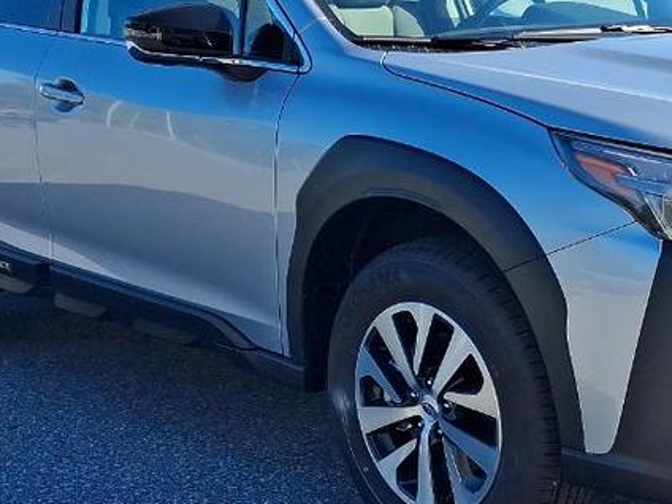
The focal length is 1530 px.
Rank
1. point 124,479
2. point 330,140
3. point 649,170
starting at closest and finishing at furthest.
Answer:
1. point 649,170
2. point 330,140
3. point 124,479

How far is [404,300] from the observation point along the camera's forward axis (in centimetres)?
372

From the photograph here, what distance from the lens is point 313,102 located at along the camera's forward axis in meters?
4.00

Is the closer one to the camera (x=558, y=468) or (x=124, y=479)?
(x=558, y=468)

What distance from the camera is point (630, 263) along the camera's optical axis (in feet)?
10.5

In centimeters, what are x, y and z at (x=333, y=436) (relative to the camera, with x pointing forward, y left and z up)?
(420, 0, -50)

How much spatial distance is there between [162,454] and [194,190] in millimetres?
941

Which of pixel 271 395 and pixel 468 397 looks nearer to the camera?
pixel 468 397

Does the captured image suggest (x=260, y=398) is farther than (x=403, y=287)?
Yes

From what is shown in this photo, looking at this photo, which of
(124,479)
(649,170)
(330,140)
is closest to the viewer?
(649,170)

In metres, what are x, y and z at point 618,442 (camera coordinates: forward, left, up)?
(3.29, -0.61, -0.42)

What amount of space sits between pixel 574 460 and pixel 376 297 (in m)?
0.70

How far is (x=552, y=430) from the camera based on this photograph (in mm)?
3414

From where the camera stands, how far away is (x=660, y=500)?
328 centimetres

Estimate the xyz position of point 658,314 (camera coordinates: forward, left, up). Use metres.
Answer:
(3.16, -0.67, -0.13)

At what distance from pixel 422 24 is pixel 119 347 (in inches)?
93.6

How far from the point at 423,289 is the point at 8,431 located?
2012mm

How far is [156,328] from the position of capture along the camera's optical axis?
183 inches

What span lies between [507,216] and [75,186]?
6.22ft

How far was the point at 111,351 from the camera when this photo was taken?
6080mm

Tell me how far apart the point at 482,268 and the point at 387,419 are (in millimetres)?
559

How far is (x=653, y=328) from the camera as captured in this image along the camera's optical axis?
3170 millimetres

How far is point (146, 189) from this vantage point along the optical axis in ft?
14.9
